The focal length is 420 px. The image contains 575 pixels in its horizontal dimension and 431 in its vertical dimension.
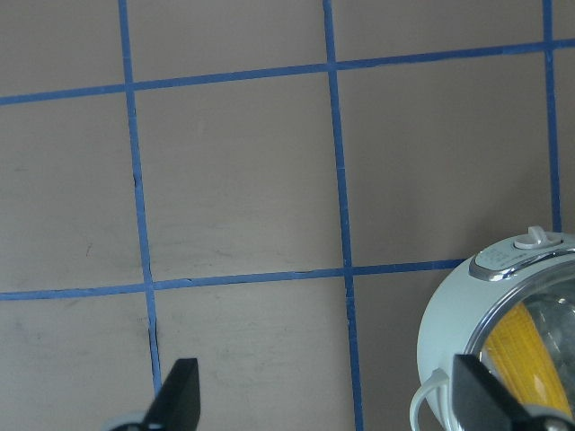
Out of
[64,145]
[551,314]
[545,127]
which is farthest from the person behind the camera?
[64,145]

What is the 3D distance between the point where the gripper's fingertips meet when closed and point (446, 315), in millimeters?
274

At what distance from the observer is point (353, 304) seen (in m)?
0.490

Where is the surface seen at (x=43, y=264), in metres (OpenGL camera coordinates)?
(-0.305, -0.061, -0.510)

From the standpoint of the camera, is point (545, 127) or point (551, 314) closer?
point (551, 314)

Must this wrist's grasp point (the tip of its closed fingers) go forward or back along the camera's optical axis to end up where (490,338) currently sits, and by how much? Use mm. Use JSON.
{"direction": "forward", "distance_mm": 236}

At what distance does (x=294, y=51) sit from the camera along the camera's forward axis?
48.1 cm

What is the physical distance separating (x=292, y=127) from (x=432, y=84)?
167 mm

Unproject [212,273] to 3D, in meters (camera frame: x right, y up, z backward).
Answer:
(-0.095, -0.070, -0.498)

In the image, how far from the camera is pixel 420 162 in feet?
1.570

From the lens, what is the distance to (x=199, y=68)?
1.601ft

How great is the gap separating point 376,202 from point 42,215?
0.404m

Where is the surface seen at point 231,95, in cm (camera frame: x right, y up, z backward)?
(-7.0, 14.0, -48.7)

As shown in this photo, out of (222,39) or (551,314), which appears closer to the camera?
(551,314)

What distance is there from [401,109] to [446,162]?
8.0 cm

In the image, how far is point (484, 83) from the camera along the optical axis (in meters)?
0.470

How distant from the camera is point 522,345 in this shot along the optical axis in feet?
1.273

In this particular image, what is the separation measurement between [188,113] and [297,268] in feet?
0.738

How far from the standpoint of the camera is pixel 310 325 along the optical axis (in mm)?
494

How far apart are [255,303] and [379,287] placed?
14.8cm

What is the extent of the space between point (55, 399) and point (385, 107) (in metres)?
0.539

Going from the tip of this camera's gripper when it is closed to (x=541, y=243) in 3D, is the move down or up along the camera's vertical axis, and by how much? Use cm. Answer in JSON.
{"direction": "up", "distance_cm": 3.2}

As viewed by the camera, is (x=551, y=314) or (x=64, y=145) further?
(x=64, y=145)

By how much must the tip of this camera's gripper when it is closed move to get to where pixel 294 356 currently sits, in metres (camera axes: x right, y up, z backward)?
(-0.009, -0.112, -0.336)

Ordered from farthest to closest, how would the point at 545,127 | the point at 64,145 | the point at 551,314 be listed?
the point at 64,145, the point at 545,127, the point at 551,314

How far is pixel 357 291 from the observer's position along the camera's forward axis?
48.9cm

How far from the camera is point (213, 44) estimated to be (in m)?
0.486
